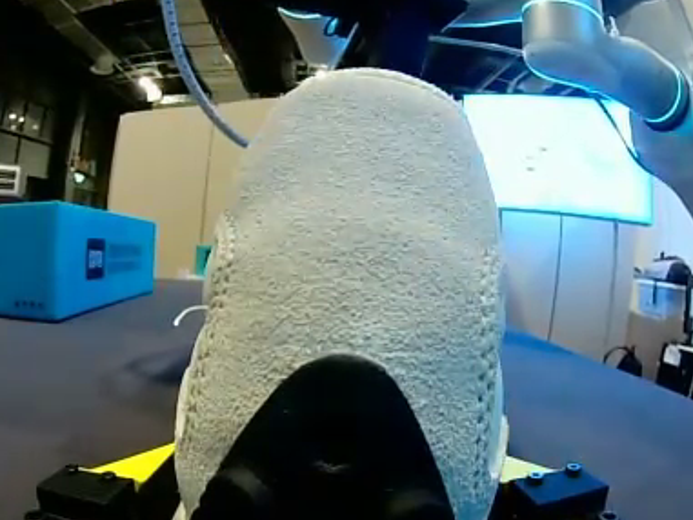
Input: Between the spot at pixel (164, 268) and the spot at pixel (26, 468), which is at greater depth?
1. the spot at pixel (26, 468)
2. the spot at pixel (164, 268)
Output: 2
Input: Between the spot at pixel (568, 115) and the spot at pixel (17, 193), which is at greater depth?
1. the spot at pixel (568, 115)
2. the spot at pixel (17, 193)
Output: 2
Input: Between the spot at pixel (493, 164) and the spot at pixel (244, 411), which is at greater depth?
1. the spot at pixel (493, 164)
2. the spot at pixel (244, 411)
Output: 1
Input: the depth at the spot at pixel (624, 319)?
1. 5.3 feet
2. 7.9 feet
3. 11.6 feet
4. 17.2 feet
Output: 2
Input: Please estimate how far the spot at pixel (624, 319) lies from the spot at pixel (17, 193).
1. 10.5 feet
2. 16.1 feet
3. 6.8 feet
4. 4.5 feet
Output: 2
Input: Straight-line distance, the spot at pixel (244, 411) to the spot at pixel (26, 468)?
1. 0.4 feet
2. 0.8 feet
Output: 1
